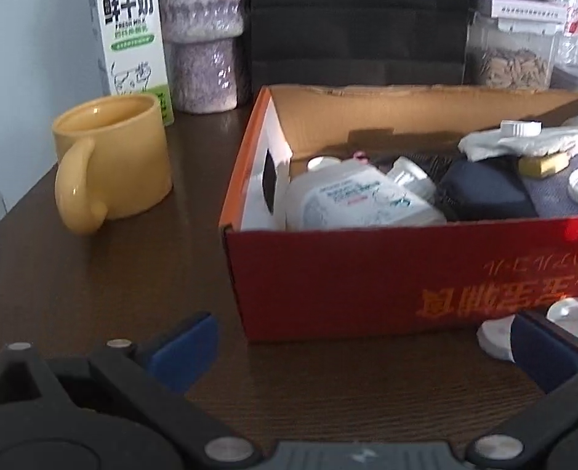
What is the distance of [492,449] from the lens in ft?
0.185

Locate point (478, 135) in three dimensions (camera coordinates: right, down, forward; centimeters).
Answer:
(13.9, -7.3, 31.3)

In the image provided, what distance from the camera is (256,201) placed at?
10.04 inches

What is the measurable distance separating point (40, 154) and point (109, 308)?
601 mm

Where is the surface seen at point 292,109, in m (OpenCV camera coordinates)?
(0.001, -0.108, 0.389)

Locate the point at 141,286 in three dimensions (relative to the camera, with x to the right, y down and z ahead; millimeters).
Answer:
(-94, 33, 283)

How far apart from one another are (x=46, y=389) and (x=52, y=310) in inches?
8.57

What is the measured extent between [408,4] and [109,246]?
1.316 feet

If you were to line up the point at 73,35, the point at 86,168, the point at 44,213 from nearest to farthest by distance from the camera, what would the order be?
the point at 86,168 → the point at 44,213 → the point at 73,35

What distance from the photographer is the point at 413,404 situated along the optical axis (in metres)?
0.194

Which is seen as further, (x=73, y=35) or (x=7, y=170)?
(x=7, y=170)

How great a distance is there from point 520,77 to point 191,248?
1.416ft

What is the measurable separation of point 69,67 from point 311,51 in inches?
16.01

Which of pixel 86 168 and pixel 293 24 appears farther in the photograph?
pixel 293 24

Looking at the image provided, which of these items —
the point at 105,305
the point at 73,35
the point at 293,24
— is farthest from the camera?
the point at 73,35

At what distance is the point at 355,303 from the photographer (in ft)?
0.699

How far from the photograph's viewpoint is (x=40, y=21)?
1.972ft

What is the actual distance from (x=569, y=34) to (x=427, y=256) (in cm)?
52.6

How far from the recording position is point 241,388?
8.37 inches

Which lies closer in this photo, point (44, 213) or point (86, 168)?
point (86, 168)

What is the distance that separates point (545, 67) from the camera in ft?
1.549

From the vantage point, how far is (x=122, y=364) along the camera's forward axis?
9.1cm

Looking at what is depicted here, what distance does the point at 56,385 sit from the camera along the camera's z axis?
0.079 meters
